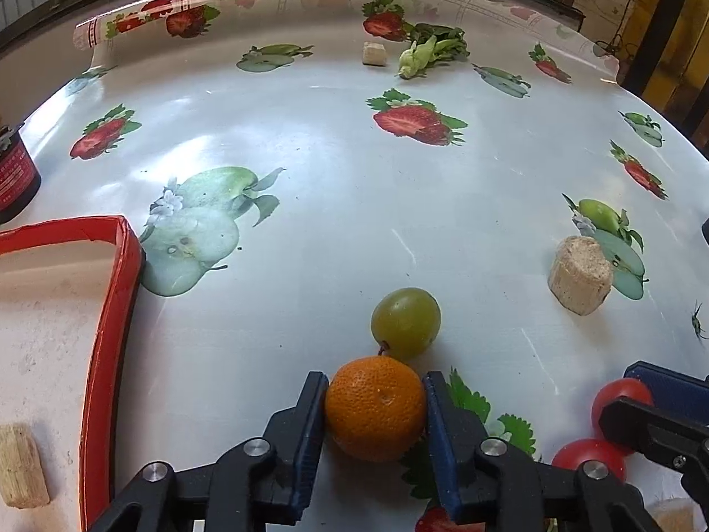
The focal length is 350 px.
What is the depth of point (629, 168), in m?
0.281
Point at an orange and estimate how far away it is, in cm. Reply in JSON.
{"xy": [373, 396], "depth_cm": 9.9}
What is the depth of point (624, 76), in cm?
91.0
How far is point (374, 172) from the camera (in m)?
0.201
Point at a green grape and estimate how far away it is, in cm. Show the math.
Location: (408, 315)
Opposite edges: (379, 343), (434, 300)
Span in the image = √((434 - 379)² + (343 - 300)²) = 70 px
Real span ≈ 2.7 cm
Distance from the camera = focal length × real span / span in the image = 350 × 2.7 / 70 = 13.5 cm
